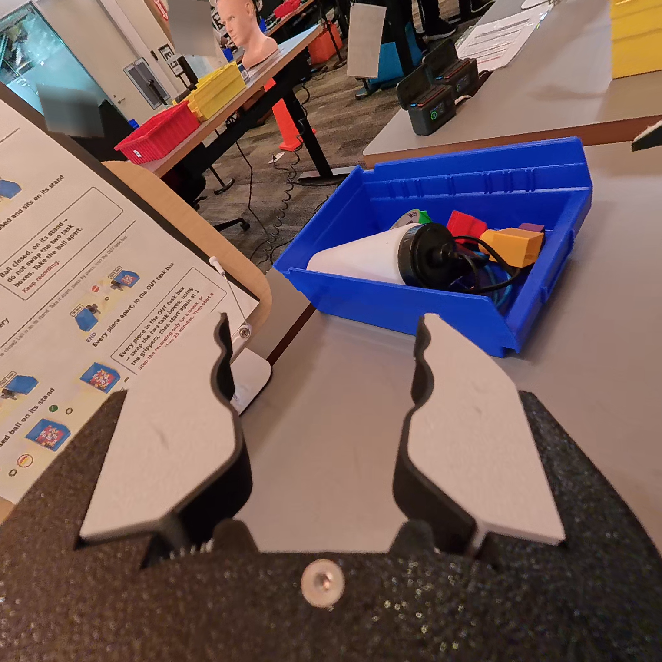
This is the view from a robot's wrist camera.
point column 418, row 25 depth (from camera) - 3.83m.
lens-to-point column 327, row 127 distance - 3.26m.
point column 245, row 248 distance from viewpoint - 2.44m.
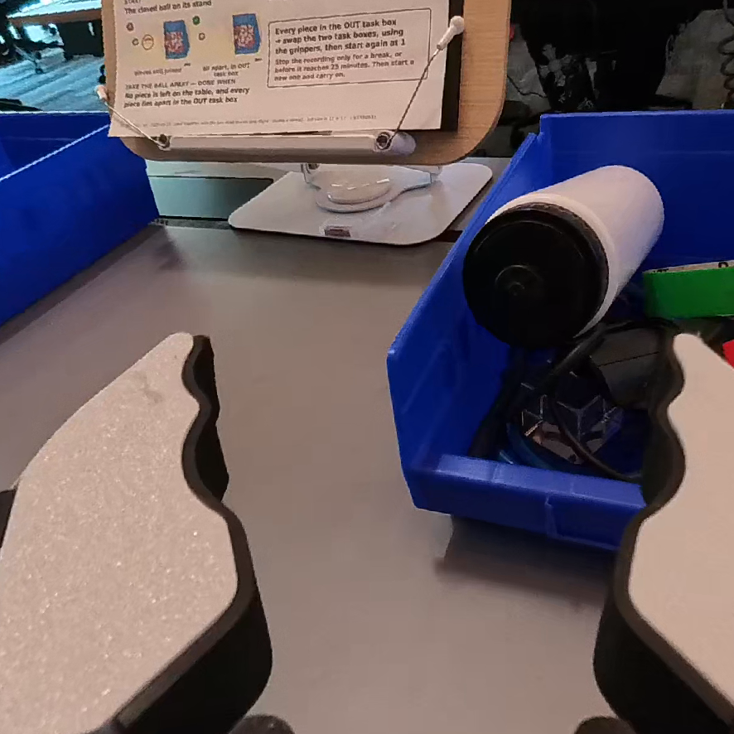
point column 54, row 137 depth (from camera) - 0.71m.
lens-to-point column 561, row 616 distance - 0.27m.
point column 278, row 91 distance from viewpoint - 0.50m.
